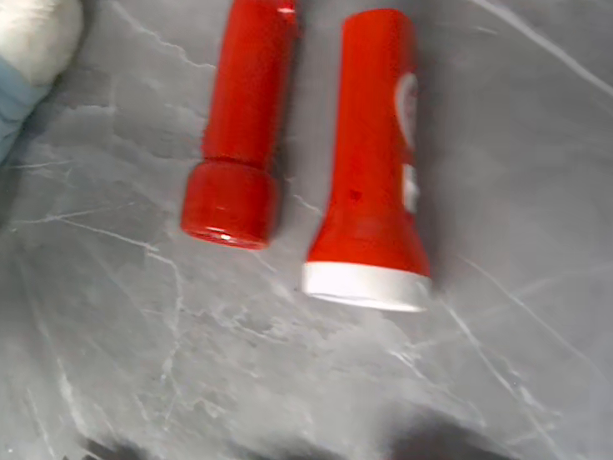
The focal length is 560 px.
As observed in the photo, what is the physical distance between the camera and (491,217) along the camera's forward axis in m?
0.26

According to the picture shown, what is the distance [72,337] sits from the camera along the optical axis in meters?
0.33

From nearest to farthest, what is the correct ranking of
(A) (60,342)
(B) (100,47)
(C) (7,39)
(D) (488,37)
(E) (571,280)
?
1. (E) (571,280)
2. (D) (488,37)
3. (C) (7,39)
4. (A) (60,342)
5. (B) (100,47)

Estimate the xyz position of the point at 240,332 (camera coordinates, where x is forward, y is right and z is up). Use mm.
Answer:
(292, -35, -47)

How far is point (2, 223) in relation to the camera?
37.0 centimetres

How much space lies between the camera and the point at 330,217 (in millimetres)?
241

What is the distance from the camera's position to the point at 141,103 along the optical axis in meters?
0.34

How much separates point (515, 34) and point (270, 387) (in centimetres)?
18.0

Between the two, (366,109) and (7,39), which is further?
(7,39)

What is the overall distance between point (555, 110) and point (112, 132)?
232 mm

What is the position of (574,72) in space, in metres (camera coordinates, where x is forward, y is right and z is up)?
(0.257, 0.099, 0.059)

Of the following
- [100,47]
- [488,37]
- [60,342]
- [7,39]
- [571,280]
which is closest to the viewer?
[571,280]

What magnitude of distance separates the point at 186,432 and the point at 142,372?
0.130 ft

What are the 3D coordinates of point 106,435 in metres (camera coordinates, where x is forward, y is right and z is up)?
(0.311, -0.113, -0.110)

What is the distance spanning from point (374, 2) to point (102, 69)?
0.588 ft

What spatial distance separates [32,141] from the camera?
371 millimetres

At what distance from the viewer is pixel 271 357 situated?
28.4 centimetres

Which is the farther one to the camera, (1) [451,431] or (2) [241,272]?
(2) [241,272]

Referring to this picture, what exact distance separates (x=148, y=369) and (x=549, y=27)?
0.24 meters

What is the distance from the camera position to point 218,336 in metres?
0.29

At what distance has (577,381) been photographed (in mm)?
242

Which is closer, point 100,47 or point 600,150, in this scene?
point 600,150
